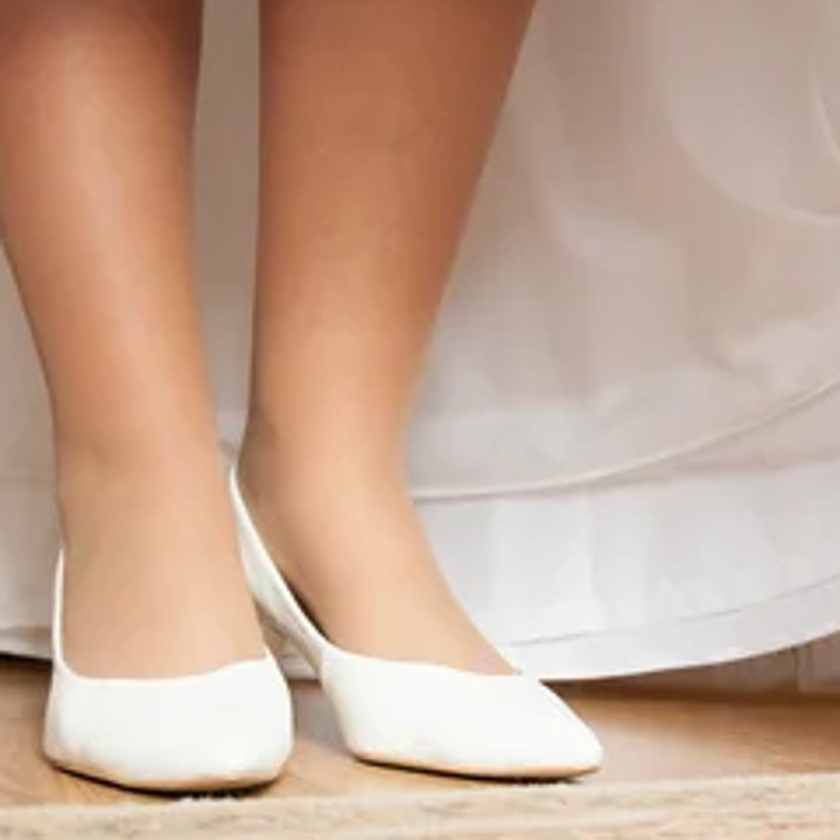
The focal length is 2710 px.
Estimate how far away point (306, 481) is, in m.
1.102
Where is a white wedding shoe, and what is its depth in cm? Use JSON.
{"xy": [425, 698], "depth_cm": 103.0}
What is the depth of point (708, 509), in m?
1.320
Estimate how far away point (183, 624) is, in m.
1.027
